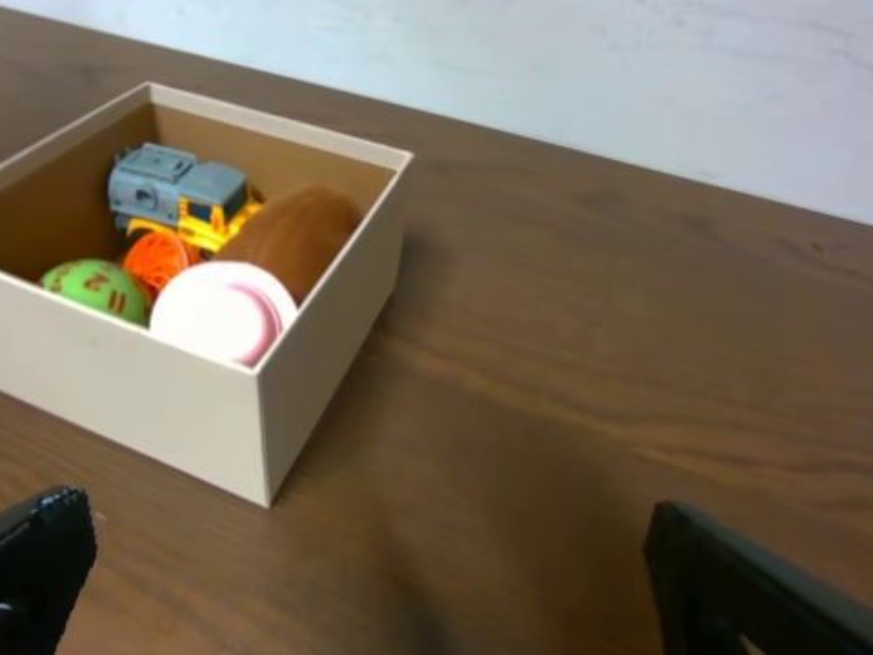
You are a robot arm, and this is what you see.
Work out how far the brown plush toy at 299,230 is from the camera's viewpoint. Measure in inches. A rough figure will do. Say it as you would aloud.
Twelve inches
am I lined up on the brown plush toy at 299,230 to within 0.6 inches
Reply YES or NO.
NO
